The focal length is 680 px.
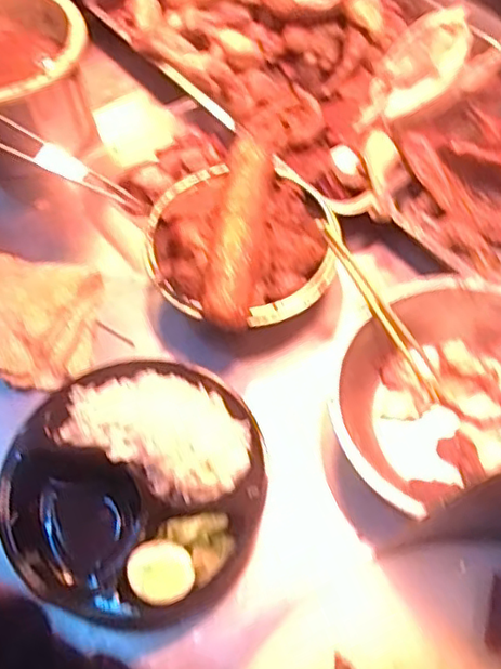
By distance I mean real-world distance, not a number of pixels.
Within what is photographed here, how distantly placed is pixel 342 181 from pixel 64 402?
35.4 centimetres

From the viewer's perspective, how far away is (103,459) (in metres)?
0.590

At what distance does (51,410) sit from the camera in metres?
0.592

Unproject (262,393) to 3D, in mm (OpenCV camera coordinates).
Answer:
(12, 55, 638)

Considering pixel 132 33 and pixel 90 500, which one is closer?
pixel 90 500

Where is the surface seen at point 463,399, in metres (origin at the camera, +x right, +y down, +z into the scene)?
(0.195, 0.060, 0.611)

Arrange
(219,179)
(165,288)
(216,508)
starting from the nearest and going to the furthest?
(216,508) → (165,288) → (219,179)

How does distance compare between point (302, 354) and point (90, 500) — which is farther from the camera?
point (302, 354)

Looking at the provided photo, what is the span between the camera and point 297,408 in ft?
2.055

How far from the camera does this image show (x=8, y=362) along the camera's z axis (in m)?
0.646

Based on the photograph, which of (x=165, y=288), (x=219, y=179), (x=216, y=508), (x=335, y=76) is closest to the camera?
(x=216, y=508)

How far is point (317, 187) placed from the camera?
71.2 cm

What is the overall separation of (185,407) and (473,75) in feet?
1.575

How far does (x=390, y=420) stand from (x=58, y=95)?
21.96 inches

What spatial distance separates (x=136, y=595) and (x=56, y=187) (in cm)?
47.1

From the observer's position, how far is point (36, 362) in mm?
656

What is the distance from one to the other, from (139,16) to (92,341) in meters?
0.448

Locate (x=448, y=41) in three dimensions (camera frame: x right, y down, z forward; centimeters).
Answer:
(22.4, -33.1, 75.0)

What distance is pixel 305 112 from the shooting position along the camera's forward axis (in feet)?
2.595

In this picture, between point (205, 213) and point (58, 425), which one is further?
point (205, 213)

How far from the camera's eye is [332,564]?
0.556 m

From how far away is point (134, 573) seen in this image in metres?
0.524

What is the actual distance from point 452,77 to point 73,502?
57.2cm
